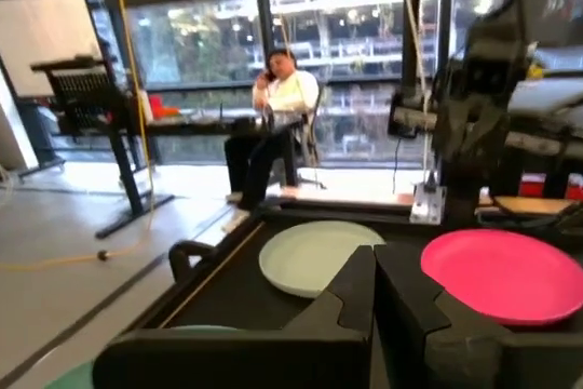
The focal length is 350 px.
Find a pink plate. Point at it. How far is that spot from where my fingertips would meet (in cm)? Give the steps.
Where the fingertips would meet: at (370, 258), depth: about 11.0 cm
Pink plate: at (503, 271), depth: about 47.6 cm
Forward = object depth - fingertip depth = 47.6 - 11.0 = 36.6 cm
Right of the fingertips: about 21.7 cm
Down from the fingertips: about 8.3 cm
Straight-line distance = sqrt(forward^2 + right^2 + down^2) = sqrt(36.6^2 + 21.7^2 + 8.3^2) = 43.4 cm
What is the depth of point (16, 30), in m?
3.35
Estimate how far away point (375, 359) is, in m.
0.36
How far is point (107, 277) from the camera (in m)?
2.05
